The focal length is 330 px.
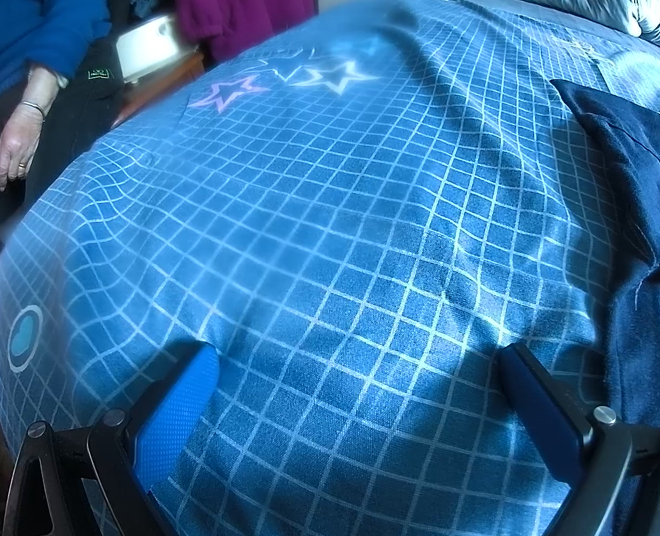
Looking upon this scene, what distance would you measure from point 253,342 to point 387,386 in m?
0.048

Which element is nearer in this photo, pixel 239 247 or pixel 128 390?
pixel 128 390

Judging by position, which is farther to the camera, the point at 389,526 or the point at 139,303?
the point at 139,303

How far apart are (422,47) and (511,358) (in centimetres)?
29.5

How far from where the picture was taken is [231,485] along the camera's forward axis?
8.5cm

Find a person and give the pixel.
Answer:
(23, 55)

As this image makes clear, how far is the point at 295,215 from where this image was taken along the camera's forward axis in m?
0.145

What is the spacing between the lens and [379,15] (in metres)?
0.399

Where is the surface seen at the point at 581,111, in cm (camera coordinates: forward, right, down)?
(17.7, 18.9, -11.8)

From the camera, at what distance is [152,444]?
66mm

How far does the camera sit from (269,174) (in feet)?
0.541

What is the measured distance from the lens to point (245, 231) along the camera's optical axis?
14.3cm

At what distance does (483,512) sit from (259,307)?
10.3 cm

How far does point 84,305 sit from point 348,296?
115 mm

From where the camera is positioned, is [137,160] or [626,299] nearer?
[626,299]

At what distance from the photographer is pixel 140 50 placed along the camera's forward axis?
54.7 cm

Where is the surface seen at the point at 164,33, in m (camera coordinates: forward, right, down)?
(0.548, -0.395, -0.524)

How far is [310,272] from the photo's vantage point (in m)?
0.126
